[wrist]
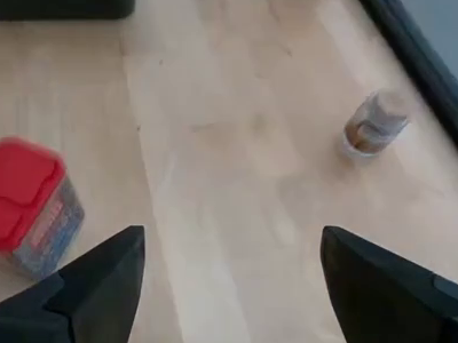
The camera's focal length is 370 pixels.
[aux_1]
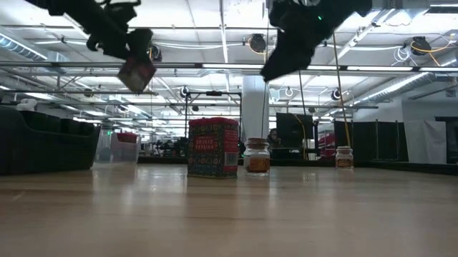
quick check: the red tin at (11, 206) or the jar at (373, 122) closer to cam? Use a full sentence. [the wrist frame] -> Between the red tin at (11, 206) and the jar at (373, 122), the one closer to the camera is the red tin.
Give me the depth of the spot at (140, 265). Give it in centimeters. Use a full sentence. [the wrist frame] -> The spot at (140, 265) has a depth from the camera of 9.5 centimeters.
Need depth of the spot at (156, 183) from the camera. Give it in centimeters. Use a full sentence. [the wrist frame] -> Looking through the camera, the spot at (156, 183) is about 30.7 centimeters away.
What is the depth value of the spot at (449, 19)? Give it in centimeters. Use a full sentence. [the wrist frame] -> The photo places the spot at (449, 19) at a depth of 198.0 centimeters.
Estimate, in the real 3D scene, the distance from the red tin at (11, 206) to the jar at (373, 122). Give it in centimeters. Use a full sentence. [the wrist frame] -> The distance from the red tin at (11, 206) to the jar at (373, 122) is 27.8 centimeters.
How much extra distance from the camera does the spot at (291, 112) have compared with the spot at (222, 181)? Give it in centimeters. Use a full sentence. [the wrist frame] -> The distance from the camera to the spot at (291, 112) minus the distance to the spot at (222, 181) comes out to 5.0 centimeters.
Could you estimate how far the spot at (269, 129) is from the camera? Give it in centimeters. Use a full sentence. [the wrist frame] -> Along the camera's viewing axis, the spot at (269, 129) is 35.4 centimeters out.
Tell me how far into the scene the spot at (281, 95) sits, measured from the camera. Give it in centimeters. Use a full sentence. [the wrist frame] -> The photo places the spot at (281, 95) at a depth of 37.8 centimeters.
